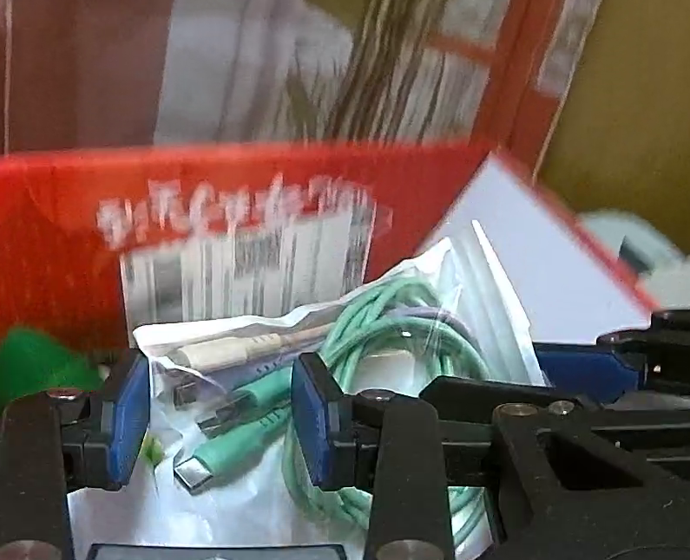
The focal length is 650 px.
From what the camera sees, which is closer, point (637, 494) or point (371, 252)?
point (637, 494)

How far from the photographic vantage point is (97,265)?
0.881ft

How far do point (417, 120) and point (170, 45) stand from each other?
0.231 metres

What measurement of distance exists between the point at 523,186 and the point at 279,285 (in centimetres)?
13.9

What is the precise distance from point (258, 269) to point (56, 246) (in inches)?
3.99

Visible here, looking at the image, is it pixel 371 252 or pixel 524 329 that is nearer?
pixel 524 329

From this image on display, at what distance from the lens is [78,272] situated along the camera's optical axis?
0.872 ft

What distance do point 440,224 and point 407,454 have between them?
0.934 ft

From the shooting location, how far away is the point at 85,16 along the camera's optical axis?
36.6 cm

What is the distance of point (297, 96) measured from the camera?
0.487 metres

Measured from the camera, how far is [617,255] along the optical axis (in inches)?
22.63

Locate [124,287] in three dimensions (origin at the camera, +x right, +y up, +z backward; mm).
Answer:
(-100, -4, -283)

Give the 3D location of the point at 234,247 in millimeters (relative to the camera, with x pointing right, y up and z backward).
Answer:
(-52, 15, -301)

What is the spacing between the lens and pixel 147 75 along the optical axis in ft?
1.380

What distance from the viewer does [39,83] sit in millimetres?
384

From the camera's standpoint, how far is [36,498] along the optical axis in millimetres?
68

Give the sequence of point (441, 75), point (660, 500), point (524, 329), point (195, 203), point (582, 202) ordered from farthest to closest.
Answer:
point (582, 202) > point (441, 75) > point (195, 203) > point (524, 329) > point (660, 500)

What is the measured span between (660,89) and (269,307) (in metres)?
0.506

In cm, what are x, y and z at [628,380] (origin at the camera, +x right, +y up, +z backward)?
(9.3, -3.4, -19.4)

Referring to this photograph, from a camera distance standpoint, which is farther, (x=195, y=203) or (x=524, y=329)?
(x=195, y=203)

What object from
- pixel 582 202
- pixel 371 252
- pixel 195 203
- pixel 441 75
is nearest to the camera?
pixel 195 203

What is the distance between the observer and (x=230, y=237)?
11.63 inches

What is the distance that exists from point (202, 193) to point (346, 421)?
7.27 inches
